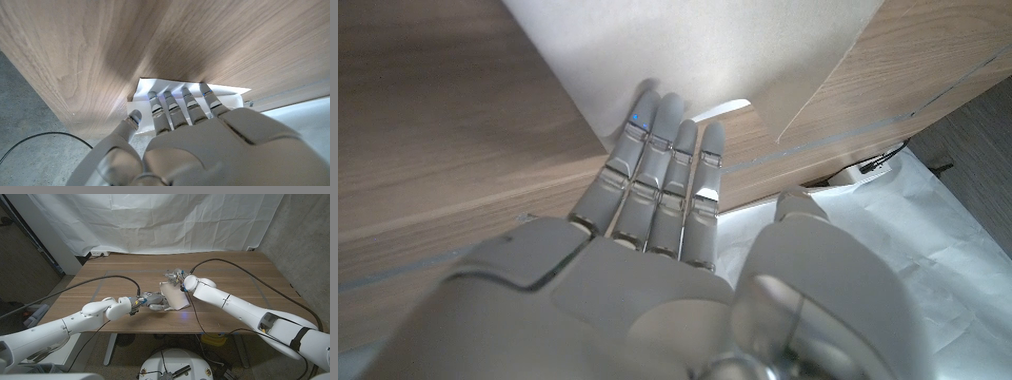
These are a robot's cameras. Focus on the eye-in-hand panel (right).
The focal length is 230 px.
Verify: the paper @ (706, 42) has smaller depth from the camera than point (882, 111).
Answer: Yep
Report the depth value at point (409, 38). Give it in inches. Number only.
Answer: 3.3
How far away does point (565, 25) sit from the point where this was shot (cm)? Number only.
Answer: 9.4
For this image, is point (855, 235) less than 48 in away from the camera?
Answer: Yep
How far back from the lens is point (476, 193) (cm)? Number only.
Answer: 17.0
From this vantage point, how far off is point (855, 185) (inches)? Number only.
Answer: 26.5
